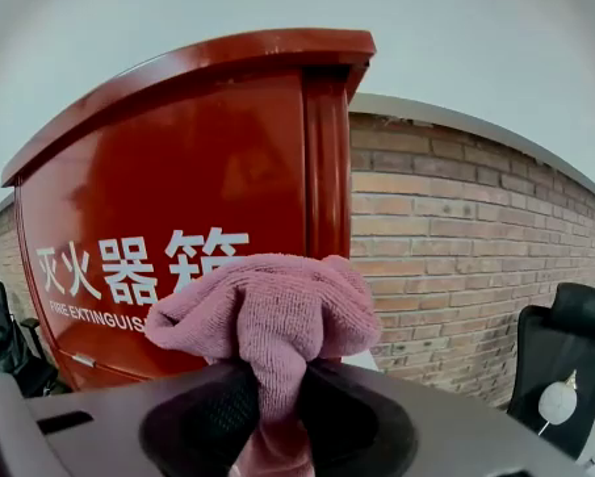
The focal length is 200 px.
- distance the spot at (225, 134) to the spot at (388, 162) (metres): 0.53
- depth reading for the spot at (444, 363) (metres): 0.60
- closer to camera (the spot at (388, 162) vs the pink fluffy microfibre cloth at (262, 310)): pink fluffy microfibre cloth at (262, 310)
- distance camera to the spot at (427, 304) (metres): 0.56
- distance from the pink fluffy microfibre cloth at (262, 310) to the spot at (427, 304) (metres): 0.68
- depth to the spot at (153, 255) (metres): 0.09
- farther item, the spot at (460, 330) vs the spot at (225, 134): spot at (460, 330)
